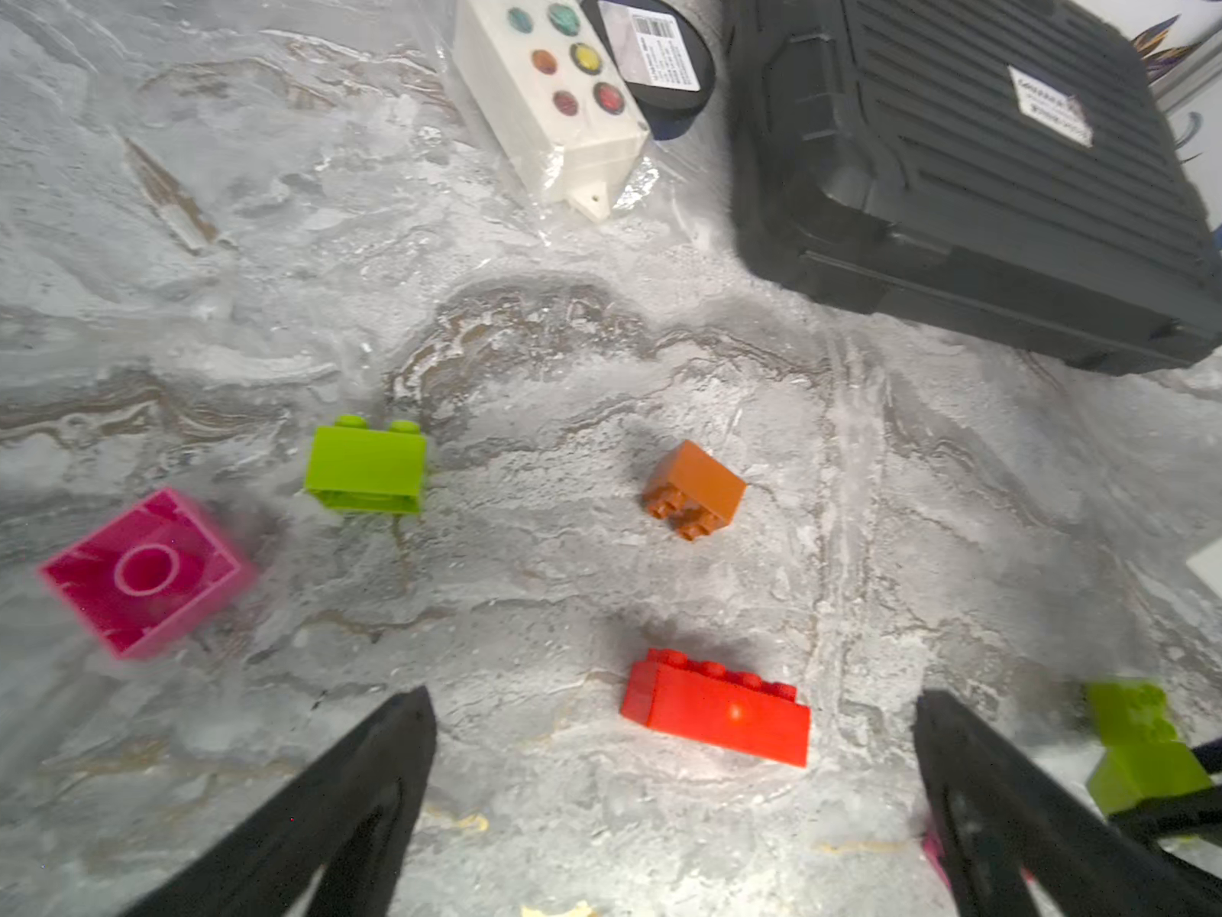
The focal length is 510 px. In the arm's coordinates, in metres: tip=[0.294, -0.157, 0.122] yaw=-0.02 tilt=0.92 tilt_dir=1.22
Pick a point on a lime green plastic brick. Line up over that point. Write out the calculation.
Lime green plastic brick: pixel (366, 466)
Going straight down, the gripper lands at: (556, 690)
Error right in the picture ~ -0.070 m
Error up in the picture ~ 0.064 m
Picture right, in the arm's axes = (cos(yaw), sin(yaw)) = (cos(-0.02), sin(-0.02)) = (1.000, -0.020)
Picture up, in the arm's axes = (-sin(yaw), cos(yaw)) = (0.020, 1.000)
Move = error right * picture right + error up * picture up = -0.070 * (1.000, -0.020) + 0.064 * (0.020, 1.000) = (-0.069, 0.065) m
Goal = tip + move = (0.294, -0.157) + (-0.069, 0.065) = (0.225, -0.092) m
Distance to move = sqrt((-0.069)**2 + 0.065**2) = 0.095 m
Lined up before the move (within 0.02 m)? 0.095 >= 0.02, so no
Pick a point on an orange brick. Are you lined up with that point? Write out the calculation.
Orange brick: pixel (693, 491)
Going straight down, the gripper lands at: (556, 690)
Error right in the picture ~ 0.042 m
Error up in the picture ~ 0.067 m
Picture right, in the arm's axes = (cos(yaw), sin(yaw)) = (cos(-0.02), sin(-0.02)) = (1.000, -0.020)
Picture up, in the arm's axes = (-sin(yaw), cos(yaw)) = (0.020, 1.000)
Move = error right * picture right + error up * picture up = 0.042 * (1.000, -0.020) + 0.067 * (0.020, 1.000) = (0.043, 0.066) m
Goal = tip + move = (0.294, -0.157) + (0.043, 0.066) = (0.337, -0.091) m
Distance to move = sqrt(0.043**2 + 0.066**2) = 0.079 m
Lined up (within 0.02 m)? 0.079 >= 0.02, so no
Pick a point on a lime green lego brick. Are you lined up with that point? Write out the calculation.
Lime green lego brick: pixel (1140, 772)
Going straight down, the gripper lands at: (556, 690)
Error right in the picture ~ 0.256 m
Error up in the picture ~ -0.036 m
Picture right, in the arm's axes = (cos(yaw), sin(yaw)) = (cos(-0.02), sin(-0.02)) = (1.000, -0.020)
Picture up, in the arm's axes = (-sin(yaw), cos(yaw)) = (0.020, 1.000)
Move = error right * picture right + error up * picture up = 0.256 * (1.000, -0.020) + (-0.036) * (0.020, 1.000) = (0.255, -0.041) m
Goal = tip + move = (0.294, -0.157) + (0.255, -0.041) = (0.549, -0.198) m
Distance to move = sqrt(0.255**2 + (-0.041)**2) = 0.258 m
Lined up (within 0.02 m)? 0.258 >= 0.02, so no
